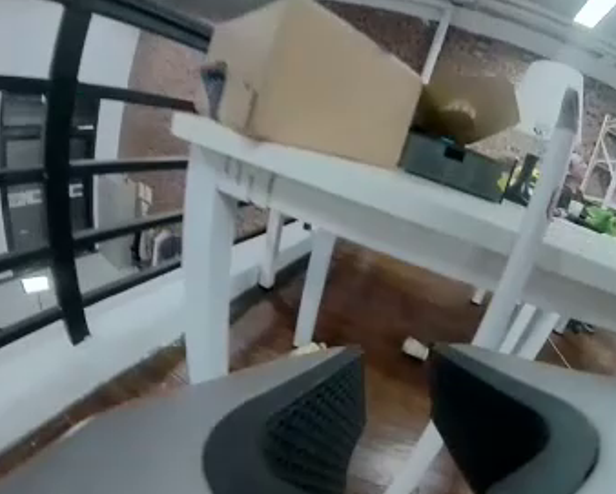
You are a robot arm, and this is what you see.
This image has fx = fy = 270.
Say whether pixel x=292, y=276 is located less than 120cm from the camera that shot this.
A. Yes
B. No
B. No

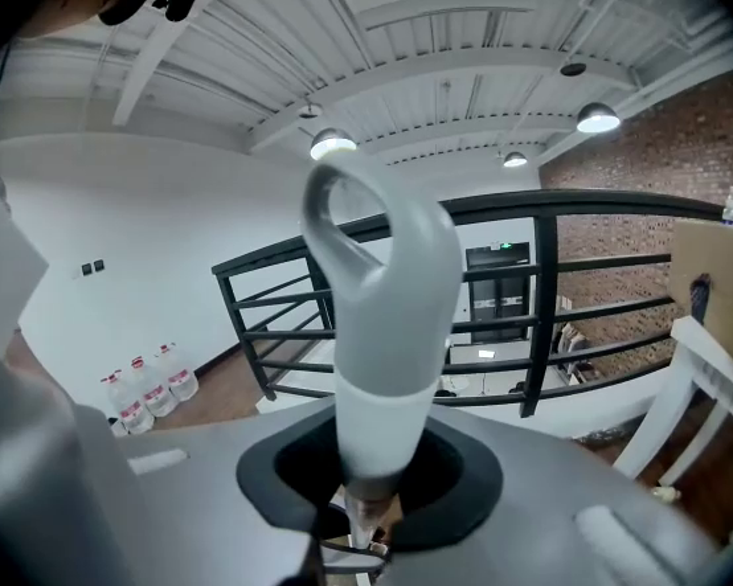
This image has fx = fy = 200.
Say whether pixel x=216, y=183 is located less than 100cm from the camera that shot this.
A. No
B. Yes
A. No

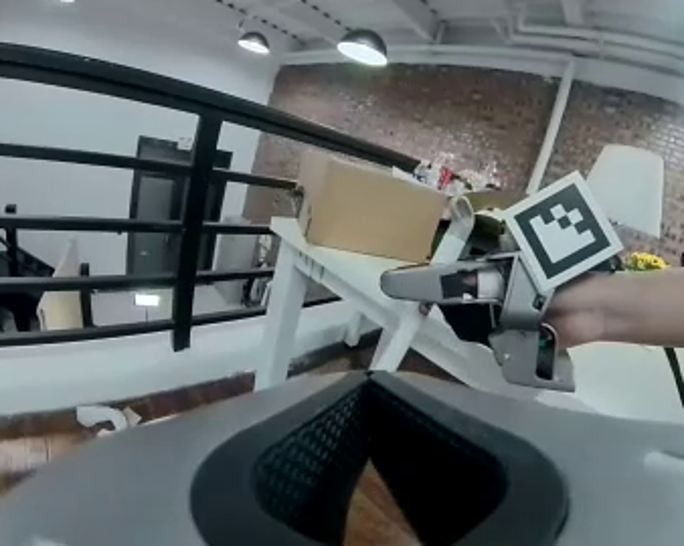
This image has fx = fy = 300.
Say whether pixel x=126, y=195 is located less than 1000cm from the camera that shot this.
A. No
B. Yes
B. Yes

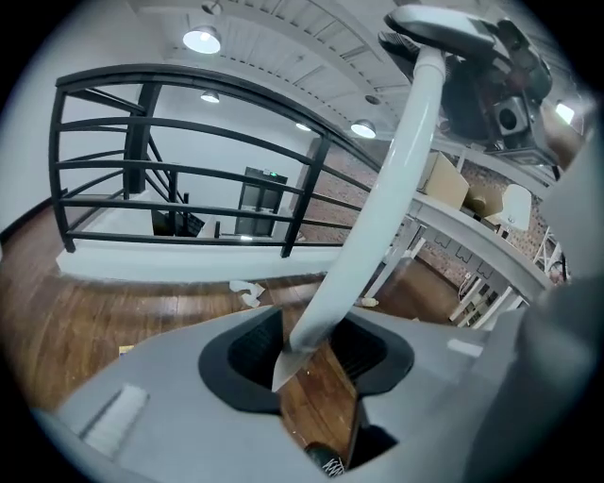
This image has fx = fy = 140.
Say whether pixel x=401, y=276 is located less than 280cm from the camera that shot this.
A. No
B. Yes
B. Yes

